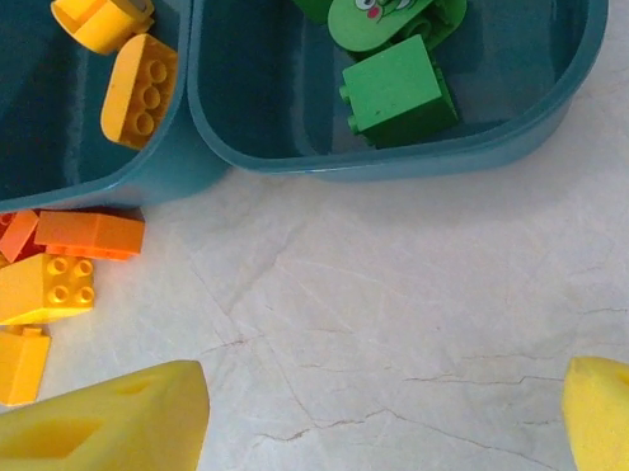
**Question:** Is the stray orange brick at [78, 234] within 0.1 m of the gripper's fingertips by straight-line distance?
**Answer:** nope

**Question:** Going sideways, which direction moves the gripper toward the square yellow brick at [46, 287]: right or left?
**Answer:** left

